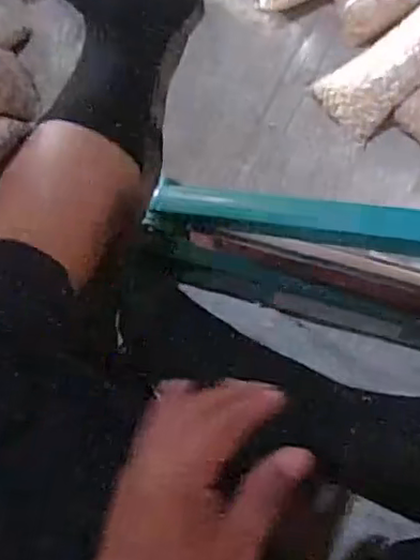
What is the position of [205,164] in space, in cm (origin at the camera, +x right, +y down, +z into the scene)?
(-0.4, -12.8, 70.8)

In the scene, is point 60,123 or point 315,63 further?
point 315,63

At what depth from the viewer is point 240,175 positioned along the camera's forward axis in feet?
2.31

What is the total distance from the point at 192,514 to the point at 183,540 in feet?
0.05

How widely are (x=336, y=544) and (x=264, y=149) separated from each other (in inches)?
16.05

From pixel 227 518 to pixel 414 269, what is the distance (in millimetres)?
314

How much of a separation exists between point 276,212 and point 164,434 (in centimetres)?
28.0

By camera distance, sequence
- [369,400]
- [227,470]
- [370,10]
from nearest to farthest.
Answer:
[227,470]
[369,400]
[370,10]

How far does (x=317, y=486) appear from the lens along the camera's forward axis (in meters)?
0.61

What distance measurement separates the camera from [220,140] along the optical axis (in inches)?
28.15

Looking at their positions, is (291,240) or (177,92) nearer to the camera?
(291,240)

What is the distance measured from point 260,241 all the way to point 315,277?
2.57 inches

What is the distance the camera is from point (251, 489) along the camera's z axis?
0.39 meters

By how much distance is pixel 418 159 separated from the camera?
2.215 ft

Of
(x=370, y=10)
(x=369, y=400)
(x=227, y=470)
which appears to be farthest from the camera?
(x=370, y=10)

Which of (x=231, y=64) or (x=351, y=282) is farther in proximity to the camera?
(x=231, y=64)

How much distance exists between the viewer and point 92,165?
0.64 metres

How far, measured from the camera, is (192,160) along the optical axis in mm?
708

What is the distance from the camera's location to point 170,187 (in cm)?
59.5

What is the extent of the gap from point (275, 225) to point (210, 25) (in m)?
0.28

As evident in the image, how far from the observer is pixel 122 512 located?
0.40m

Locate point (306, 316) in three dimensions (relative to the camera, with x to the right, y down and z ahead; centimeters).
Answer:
(9.9, 3.6, 64.6)

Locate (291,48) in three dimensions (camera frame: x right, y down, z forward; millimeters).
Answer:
(96, -271, 732)
